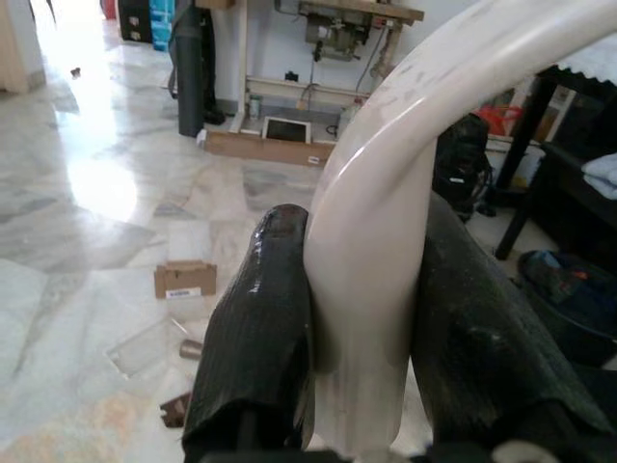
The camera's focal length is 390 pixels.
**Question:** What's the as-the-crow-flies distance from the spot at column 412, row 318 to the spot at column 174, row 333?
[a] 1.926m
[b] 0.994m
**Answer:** [b]

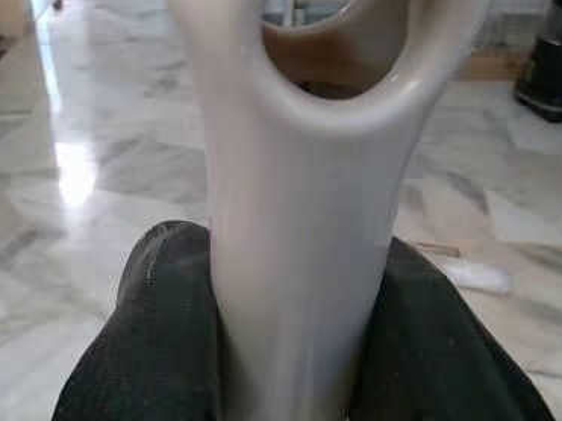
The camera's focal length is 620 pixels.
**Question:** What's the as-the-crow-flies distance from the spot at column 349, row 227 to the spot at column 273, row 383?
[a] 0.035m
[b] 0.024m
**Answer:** [b]

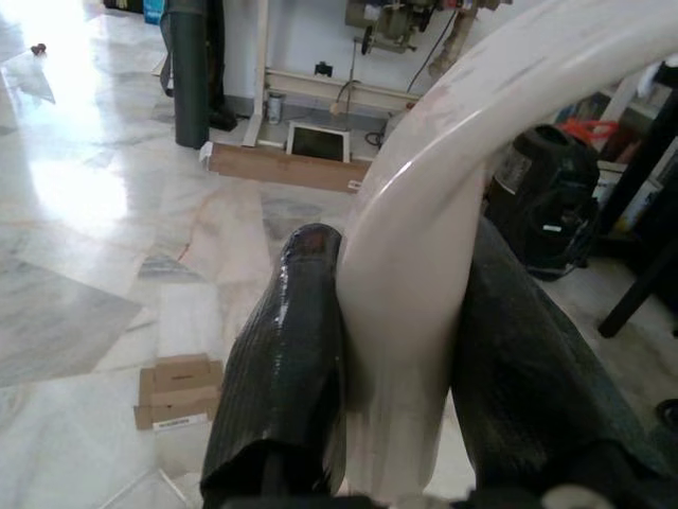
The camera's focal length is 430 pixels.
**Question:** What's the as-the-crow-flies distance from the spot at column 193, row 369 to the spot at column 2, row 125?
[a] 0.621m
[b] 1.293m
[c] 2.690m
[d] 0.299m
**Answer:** [b]

